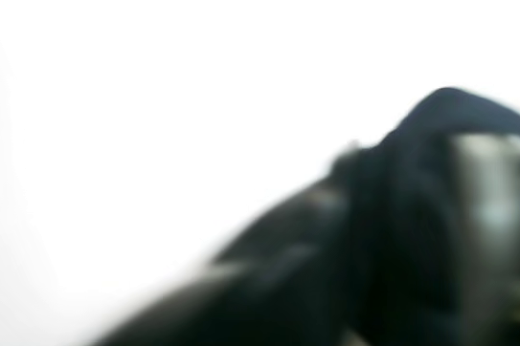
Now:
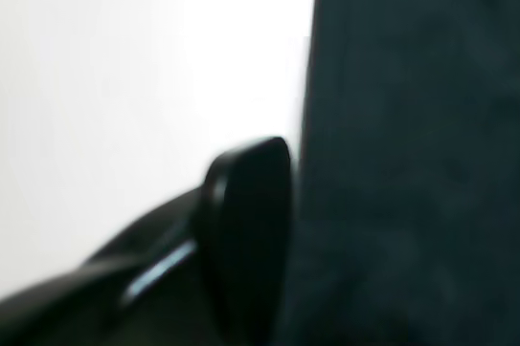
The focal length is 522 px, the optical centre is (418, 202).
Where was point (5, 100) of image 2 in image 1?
out of view
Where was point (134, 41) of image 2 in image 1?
out of view
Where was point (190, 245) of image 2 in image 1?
on the gripper
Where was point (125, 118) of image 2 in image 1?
out of view
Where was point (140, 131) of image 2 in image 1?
out of view
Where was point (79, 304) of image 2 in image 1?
on the gripper
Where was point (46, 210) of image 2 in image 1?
out of view
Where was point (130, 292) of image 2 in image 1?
on the gripper
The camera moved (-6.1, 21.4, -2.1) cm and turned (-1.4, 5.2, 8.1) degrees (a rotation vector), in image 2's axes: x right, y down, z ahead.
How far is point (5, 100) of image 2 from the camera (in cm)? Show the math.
Same point in image 1: out of view, so can't triangulate
Depth ~ 15.3 cm
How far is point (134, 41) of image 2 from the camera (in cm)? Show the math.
Same point in image 1: out of view, so can't triangulate
Depth ~ 16.7 cm
